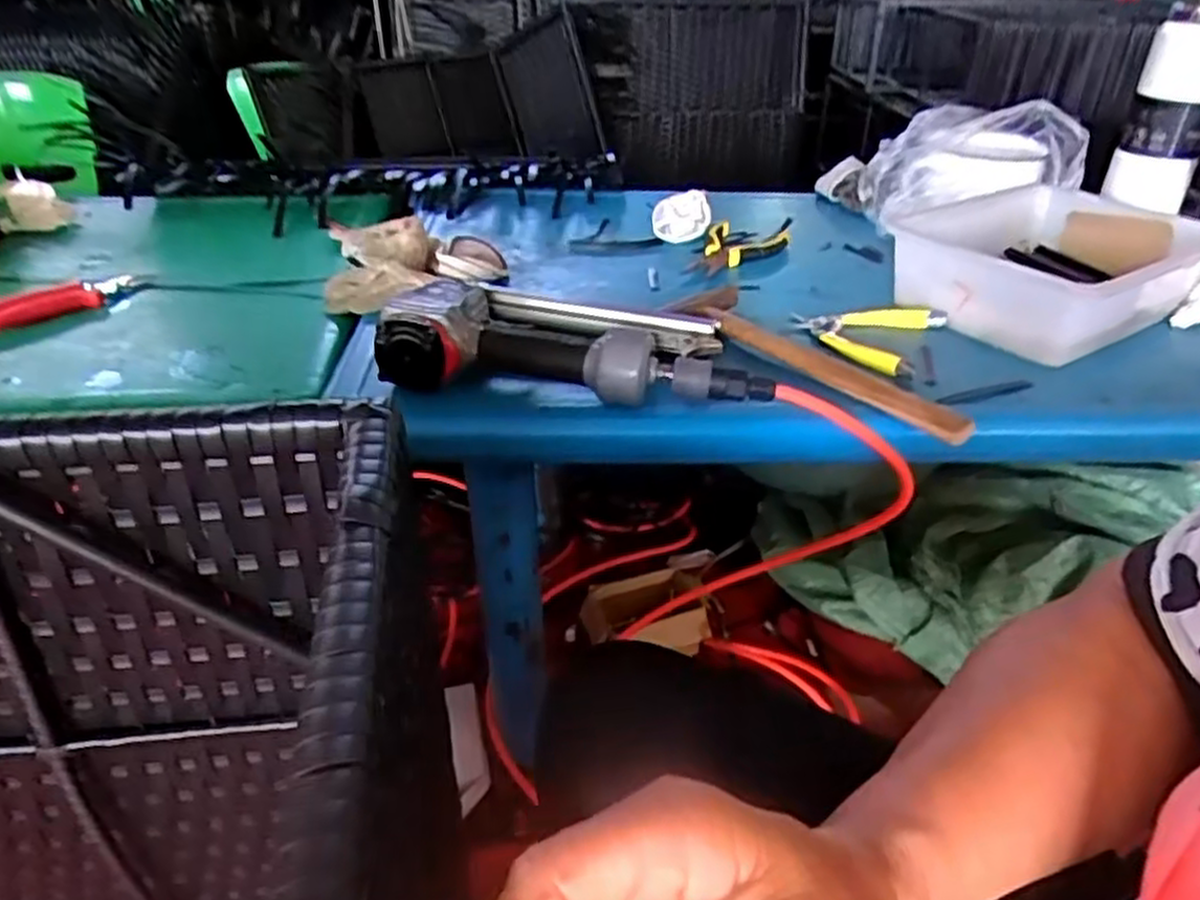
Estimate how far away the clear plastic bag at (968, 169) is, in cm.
94.1
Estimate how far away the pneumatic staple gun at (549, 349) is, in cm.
62.5
